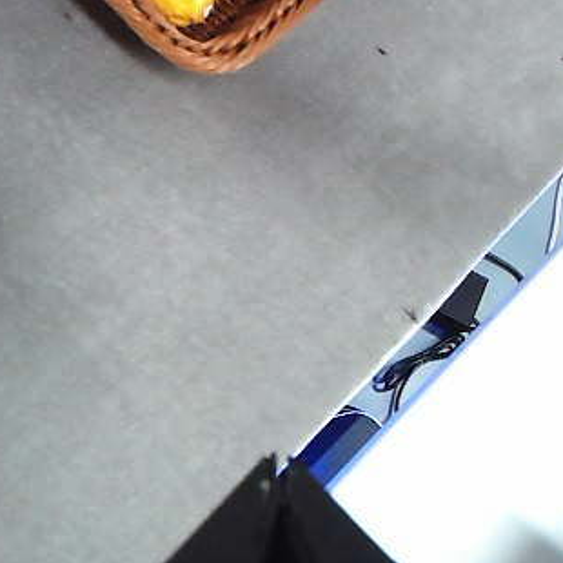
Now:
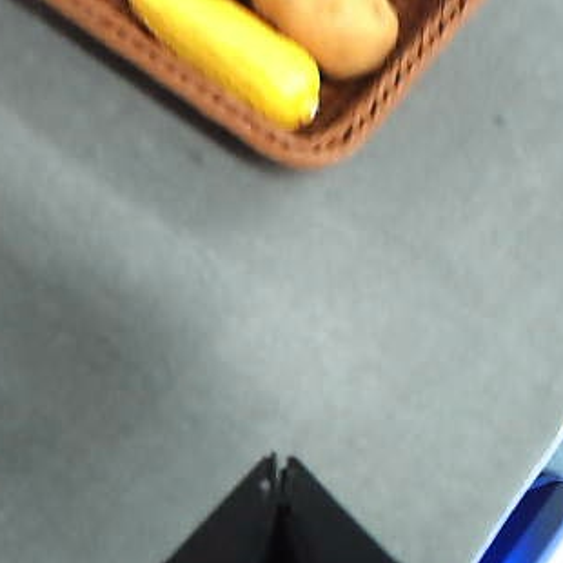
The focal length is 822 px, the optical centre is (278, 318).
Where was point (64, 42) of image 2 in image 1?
out of view
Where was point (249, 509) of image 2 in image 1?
on the gripper
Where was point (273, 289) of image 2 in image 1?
[128, 170]
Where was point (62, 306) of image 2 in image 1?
out of view
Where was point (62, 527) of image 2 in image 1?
out of view
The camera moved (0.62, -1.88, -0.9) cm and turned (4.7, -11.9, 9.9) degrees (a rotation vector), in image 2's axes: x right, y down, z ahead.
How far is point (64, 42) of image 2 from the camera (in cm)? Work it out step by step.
Same point in image 1: out of view, so can't triangulate
Estimated depth ≈ 51.5 cm
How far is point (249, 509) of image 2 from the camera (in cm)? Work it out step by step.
Same point in image 1: it moves with the camera, so can't triangulate
Estimated depth ≈ 10.9 cm
